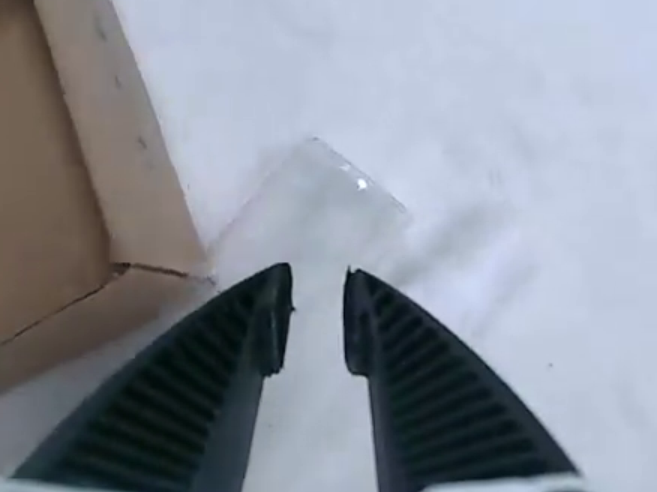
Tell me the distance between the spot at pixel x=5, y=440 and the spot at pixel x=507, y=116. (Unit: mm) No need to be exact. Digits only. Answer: 207
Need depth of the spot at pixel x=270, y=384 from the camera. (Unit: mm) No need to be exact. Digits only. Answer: 223
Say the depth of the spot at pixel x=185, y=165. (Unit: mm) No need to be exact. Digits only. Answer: 250
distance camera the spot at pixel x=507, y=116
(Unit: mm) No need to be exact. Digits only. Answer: 223
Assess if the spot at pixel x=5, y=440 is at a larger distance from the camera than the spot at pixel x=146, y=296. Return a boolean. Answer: True
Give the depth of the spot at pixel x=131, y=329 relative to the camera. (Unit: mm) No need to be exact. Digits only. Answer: 235
